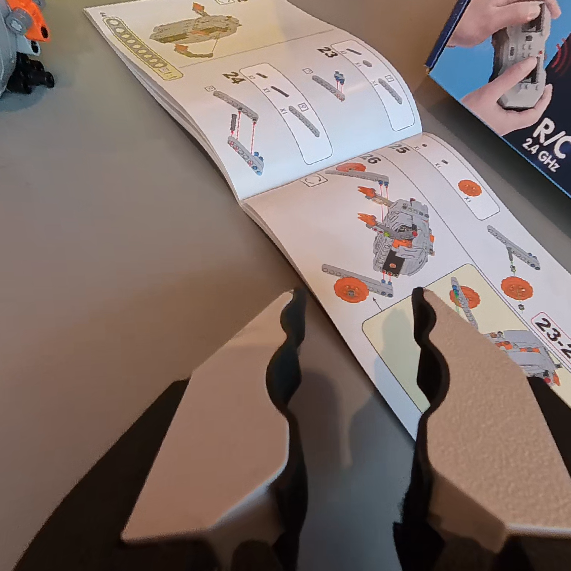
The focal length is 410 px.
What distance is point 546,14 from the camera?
192 millimetres

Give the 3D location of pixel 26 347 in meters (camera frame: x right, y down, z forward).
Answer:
(-0.093, 0.025, 0.175)

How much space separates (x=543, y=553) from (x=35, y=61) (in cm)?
30.4

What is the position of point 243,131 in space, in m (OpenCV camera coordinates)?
(-0.016, -0.074, 0.216)

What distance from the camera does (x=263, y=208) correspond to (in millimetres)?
203

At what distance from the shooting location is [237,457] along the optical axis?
0.075m

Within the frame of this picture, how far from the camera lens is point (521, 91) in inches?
8.10

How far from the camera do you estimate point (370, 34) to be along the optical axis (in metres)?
0.310

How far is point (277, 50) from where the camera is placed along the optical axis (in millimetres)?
259

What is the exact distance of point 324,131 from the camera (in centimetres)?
22.7

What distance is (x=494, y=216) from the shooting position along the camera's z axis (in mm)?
209

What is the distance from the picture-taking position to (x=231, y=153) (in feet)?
0.694

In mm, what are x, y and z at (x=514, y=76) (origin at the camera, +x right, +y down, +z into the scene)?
(123, -110, 207)
